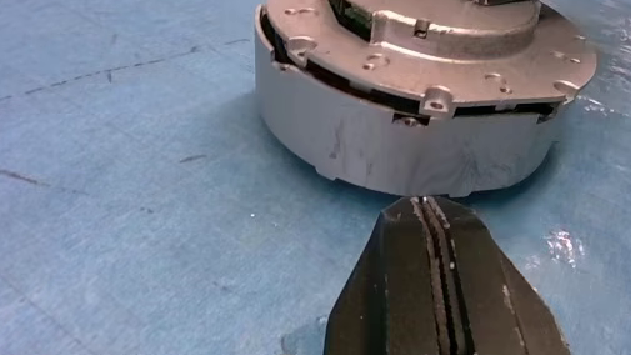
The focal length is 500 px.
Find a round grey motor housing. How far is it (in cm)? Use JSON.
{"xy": [402, 86], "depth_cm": 11.1}
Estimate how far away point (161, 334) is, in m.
0.096
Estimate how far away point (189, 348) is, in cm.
9.5
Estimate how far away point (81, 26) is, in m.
0.184
